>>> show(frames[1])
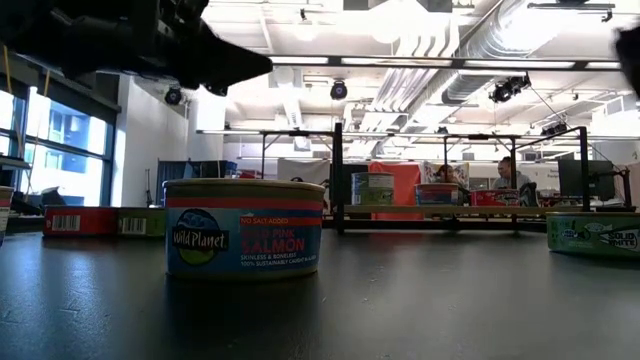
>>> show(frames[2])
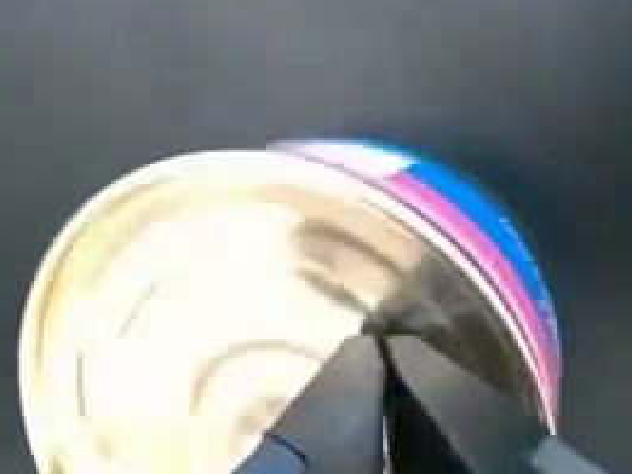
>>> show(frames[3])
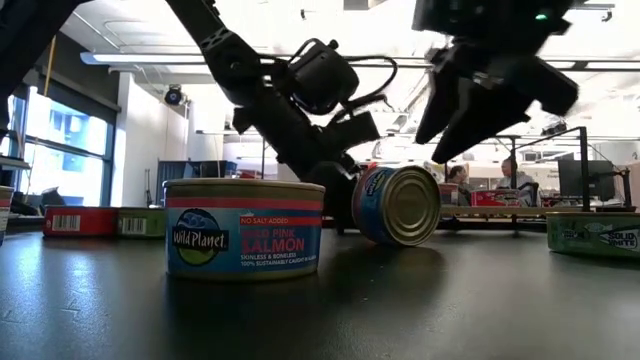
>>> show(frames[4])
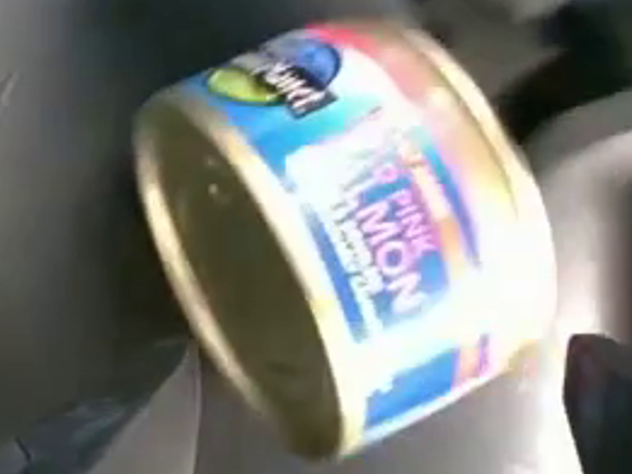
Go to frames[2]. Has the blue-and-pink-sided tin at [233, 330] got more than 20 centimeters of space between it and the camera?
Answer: No
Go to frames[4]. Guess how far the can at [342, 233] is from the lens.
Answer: The camera sees the can at [342, 233] at a depth of 11.9 centimeters.
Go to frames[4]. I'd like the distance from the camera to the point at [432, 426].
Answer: The distance from the camera to the point at [432, 426] is 22.2 centimeters.
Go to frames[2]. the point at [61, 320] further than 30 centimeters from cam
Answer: No
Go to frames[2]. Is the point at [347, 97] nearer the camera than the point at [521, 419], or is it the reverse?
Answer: Between the point at [521, 419] and the point at [347, 97], the nearer to the camera turns out to be the point at [521, 419].
